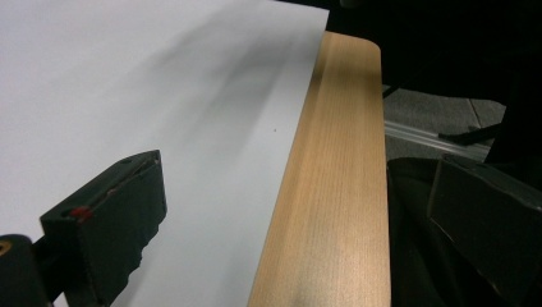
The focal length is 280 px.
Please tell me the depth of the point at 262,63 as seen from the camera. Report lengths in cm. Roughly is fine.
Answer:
27 centimetres
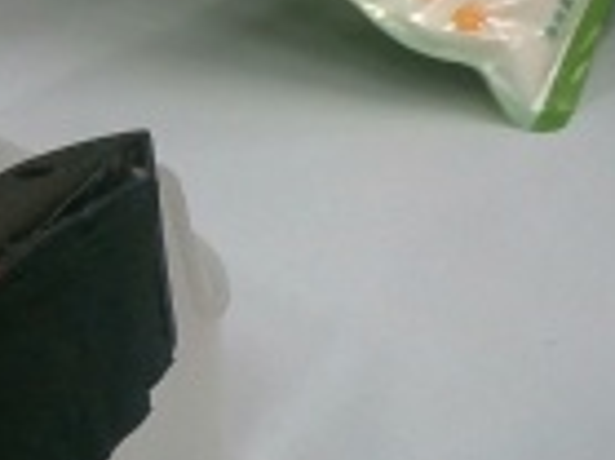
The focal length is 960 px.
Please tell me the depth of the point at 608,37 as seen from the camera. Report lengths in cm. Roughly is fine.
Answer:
33 centimetres
